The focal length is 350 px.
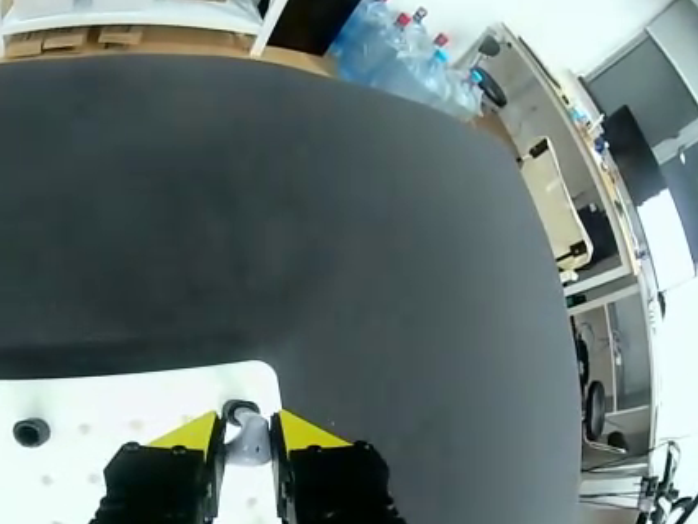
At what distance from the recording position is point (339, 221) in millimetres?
191

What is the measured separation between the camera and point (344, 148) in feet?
0.712

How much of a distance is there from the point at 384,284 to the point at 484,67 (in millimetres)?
2975

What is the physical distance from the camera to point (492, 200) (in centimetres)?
31.1

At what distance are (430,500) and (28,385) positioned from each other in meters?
0.209

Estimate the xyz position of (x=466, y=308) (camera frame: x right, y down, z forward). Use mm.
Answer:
(82, 30, 230)

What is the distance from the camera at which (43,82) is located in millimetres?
119

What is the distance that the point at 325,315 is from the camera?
165mm

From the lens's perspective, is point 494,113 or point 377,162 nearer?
point 377,162

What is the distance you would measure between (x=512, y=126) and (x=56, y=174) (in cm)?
293.2

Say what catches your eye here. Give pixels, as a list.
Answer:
- small pale grey earbud (248, 428)

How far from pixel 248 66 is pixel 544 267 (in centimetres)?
34.3

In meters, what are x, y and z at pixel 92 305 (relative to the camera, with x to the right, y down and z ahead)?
(-0.098, 0.016, 0.107)

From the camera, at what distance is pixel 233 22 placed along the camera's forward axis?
3.660 ft

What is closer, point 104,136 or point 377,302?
point 104,136

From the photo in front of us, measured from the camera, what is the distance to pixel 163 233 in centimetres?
13.4

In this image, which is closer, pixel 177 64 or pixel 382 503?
pixel 382 503

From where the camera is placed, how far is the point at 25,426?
65mm
